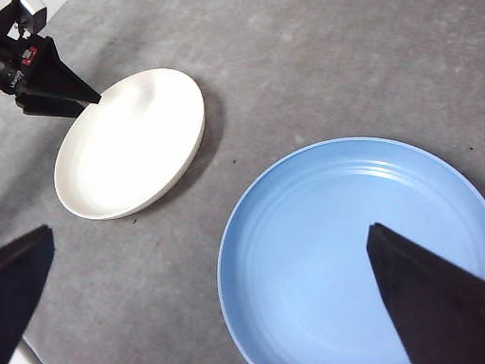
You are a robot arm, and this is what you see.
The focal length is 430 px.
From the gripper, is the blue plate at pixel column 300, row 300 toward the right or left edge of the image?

Right

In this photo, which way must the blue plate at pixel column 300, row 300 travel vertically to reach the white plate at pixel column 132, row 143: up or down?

Up

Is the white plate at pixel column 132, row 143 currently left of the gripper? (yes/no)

Yes

